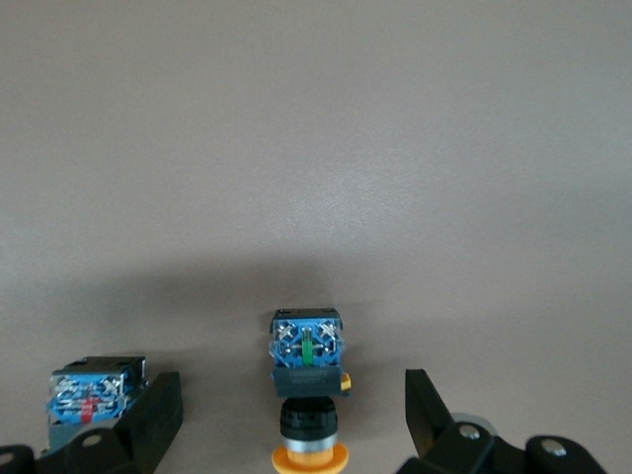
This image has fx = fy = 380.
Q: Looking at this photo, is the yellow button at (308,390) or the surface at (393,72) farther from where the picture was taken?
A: the surface at (393,72)
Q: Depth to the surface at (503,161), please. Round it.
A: ~22 cm
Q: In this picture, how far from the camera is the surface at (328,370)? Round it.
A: ~19 cm
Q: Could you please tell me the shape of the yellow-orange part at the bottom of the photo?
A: Round, like a mushroom cap
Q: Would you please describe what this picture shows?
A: Two electrical-looking parts with clear blue housings, one with a green piece and attached to a yellow-orange button and the other with a red piece, are on a plain grey surface, with black gripper fingers at the bottom of the view.
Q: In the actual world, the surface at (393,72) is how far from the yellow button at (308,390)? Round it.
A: ~18 cm
